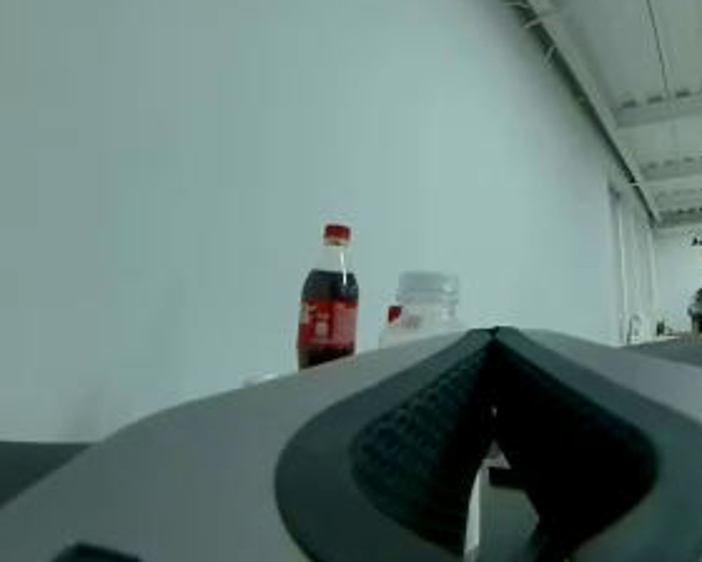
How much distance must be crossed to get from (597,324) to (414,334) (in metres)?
2.65

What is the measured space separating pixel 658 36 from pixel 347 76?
2239mm

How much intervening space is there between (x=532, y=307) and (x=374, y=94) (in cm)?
114.6

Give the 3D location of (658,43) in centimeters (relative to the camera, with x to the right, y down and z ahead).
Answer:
(193.0, -143.7, 152.6)

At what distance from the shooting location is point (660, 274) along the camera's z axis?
3837mm

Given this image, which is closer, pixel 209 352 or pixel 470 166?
pixel 209 352

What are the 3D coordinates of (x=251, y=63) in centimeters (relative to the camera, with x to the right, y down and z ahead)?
(-21.3, -39.0, 66.3)

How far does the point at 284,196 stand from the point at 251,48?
293 mm

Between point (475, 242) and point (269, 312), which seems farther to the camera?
point (475, 242)

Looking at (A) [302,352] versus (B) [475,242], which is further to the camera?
(B) [475,242]

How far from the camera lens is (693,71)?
1660 millimetres

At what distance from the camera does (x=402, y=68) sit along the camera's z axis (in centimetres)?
94.4

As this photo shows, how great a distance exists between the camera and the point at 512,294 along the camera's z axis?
1412 mm

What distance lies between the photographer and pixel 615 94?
7.310 ft

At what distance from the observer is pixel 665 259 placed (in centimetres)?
377.1

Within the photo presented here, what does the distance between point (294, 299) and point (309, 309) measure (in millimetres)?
366

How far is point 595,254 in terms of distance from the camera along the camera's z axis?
7.696 ft

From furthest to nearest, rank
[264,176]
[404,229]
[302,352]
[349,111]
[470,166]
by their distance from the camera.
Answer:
[470,166], [404,229], [349,111], [264,176], [302,352]

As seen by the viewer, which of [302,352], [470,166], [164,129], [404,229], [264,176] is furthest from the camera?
[470,166]

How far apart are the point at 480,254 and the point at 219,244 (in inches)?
34.13

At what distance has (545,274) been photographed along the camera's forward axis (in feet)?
5.43

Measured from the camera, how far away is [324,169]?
80.5cm

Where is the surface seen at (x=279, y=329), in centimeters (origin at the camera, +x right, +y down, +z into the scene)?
(-13.1, 9.1, 75.7)
